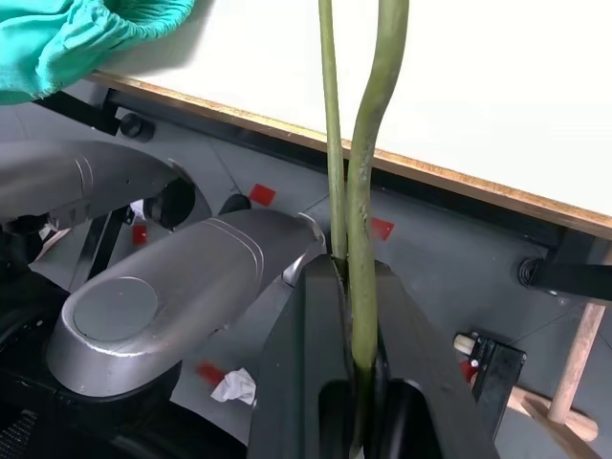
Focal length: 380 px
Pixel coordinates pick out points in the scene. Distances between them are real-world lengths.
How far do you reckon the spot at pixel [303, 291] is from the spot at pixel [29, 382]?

10.6 inches.

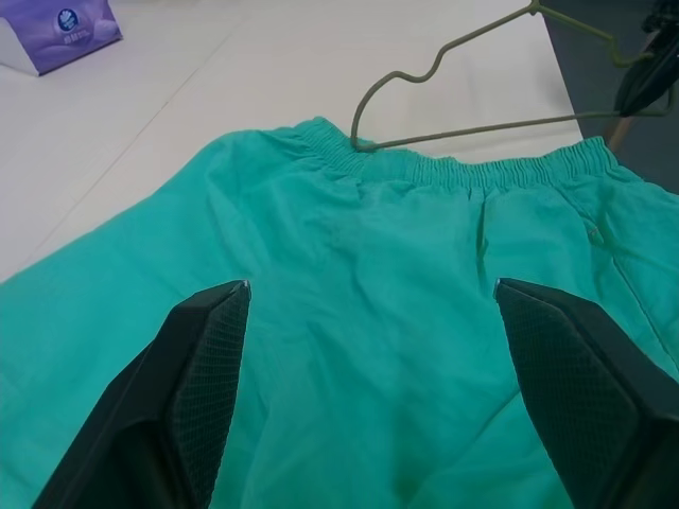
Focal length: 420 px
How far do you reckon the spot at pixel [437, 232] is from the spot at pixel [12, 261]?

10.4 inches.

